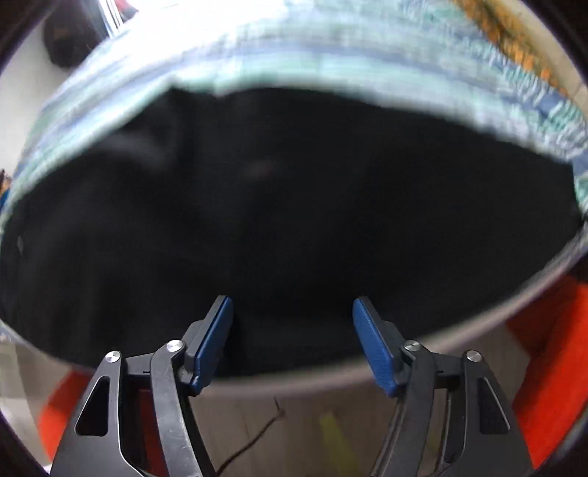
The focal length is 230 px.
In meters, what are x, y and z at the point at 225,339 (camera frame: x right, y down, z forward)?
(-0.033, 0.047, 0.102)

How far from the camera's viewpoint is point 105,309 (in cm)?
11.6

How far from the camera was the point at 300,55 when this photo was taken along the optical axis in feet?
0.70

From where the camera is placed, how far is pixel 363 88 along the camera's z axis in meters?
0.19

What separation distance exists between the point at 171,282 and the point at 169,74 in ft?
0.92

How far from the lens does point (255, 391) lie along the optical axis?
104 mm

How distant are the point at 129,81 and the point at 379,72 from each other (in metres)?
0.37

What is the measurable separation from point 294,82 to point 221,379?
0.841 feet

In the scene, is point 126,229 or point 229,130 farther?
point 229,130

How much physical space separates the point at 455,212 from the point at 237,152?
0.549 feet

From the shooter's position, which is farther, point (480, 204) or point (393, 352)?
point (480, 204)

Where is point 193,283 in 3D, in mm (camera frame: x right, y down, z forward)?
(-57, 23, 123)

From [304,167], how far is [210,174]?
6.4cm

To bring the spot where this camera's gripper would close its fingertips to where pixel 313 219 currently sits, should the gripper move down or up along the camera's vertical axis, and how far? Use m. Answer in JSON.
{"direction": "up", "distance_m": 0.049}

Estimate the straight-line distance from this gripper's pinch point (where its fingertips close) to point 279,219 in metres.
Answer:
0.05

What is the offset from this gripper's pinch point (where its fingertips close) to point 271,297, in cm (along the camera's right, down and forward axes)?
(-1.0, -0.5, -1.0)

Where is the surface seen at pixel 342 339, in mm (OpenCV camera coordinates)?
(28, 52, 114)

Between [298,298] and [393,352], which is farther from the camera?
[298,298]

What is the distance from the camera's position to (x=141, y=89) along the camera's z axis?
0.20 metres

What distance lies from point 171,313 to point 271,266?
67 mm

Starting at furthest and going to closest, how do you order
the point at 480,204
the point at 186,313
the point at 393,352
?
the point at 480,204, the point at 186,313, the point at 393,352

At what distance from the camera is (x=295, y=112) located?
163 millimetres

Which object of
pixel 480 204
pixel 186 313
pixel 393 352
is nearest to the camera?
pixel 393 352

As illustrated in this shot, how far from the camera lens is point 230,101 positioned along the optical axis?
6.54 inches

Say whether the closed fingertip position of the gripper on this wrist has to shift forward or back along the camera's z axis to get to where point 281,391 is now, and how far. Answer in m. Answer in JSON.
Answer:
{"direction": "back", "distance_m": 0.027}

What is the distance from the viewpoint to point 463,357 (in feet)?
0.21

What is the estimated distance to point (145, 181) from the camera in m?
0.14
